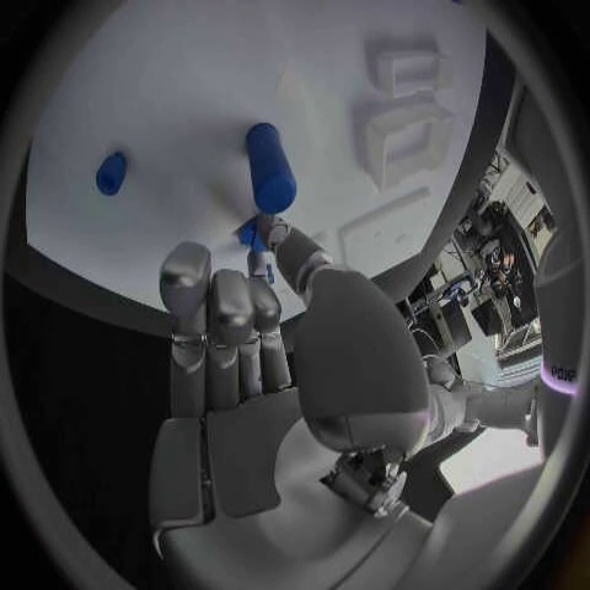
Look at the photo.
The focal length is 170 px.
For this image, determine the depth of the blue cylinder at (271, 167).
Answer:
around 50 mm
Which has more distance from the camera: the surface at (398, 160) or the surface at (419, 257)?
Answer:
the surface at (419, 257)
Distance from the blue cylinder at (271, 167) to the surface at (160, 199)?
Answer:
around 75 mm
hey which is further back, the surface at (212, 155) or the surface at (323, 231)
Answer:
the surface at (323, 231)
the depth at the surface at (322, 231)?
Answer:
around 148 mm
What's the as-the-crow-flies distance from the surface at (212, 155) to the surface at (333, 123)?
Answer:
around 68 mm
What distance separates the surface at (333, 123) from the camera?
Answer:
around 73 mm
